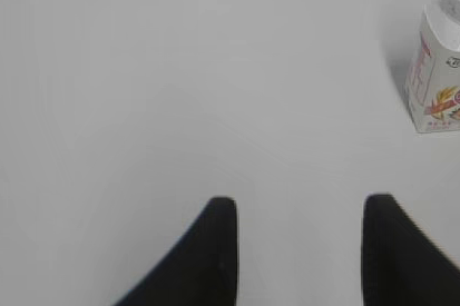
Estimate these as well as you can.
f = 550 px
**Question:** How far away along the pointing direction is the bottle at 458,72 from the gripper fingertips?
**Answer:** 25 cm

**Question:** Looking at the image, is the bottle at 458,72 situated on the gripper's left or right?
**Answer:** right

